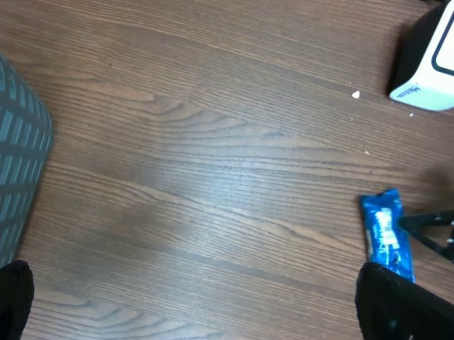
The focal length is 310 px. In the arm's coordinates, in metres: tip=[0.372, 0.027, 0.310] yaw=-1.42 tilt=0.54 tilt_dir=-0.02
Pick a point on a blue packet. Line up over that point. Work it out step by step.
Blue packet: at (390, 251)
Going straight down, the gripper lands at: (165, 213)
Offset right in the picture ~ 0.304 m
Offset up in the picture ~ -0.051 m
Picture right, in the arm's axes = (cos(yaw), sin(yaw)) = (cos(-1.42), sin(-1.42)) = (0.150, -0.989)
Picture up, in the arm's axes = (-sin(yaw), cos(yaw)) = (0.989, 0.150)
Move = offset right * picture right + offset up * picture up = 0.304 * (0.150, -0.989) + (-0.051) * (0.989, 0.150) = (-0.005, -0.308) m
New position = tip + move = (0.372, 0.027) + (-0.005, -0.308) = (0.367, -0.281) m
Length of the move = sqrt((-0.005)**2 + (-0.308)**2) = 0.308 m
Lined up already (within 0.02 m)? 0.308 >= 0.02, so no
